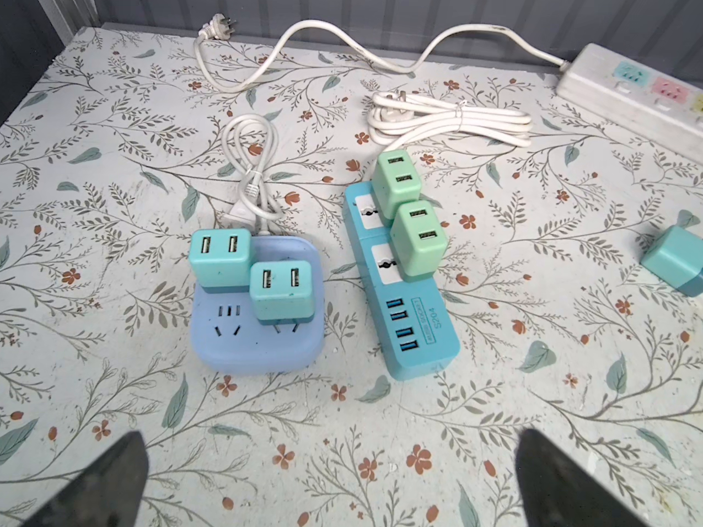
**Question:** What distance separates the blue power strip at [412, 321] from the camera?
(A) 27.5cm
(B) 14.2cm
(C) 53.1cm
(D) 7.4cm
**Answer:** A

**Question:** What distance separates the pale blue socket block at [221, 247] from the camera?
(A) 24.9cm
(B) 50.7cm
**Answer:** A

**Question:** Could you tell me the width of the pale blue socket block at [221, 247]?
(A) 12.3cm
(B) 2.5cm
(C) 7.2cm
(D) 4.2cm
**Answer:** D

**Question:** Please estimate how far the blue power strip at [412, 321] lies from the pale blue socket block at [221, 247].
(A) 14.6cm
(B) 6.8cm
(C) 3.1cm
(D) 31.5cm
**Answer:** A

